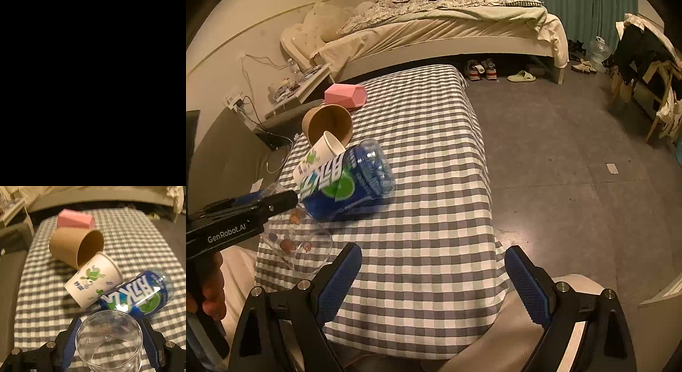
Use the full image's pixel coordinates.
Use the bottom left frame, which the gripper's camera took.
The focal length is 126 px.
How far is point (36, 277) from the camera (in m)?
0.25
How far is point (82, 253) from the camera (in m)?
0.26
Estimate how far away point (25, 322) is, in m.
0.20
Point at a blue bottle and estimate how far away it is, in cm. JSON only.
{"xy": [136, 297], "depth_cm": 16.3}
